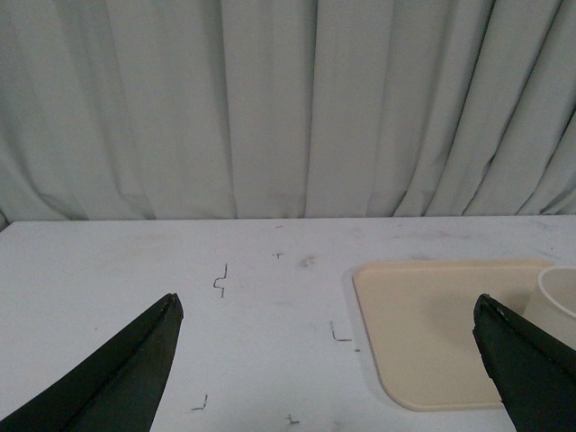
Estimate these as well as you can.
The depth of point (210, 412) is 330 mm.
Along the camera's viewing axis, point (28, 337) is 408 mm out.
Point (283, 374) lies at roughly 365 mm from the camera.
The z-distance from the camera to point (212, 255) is 544 mm.
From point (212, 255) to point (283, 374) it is 235 mm.
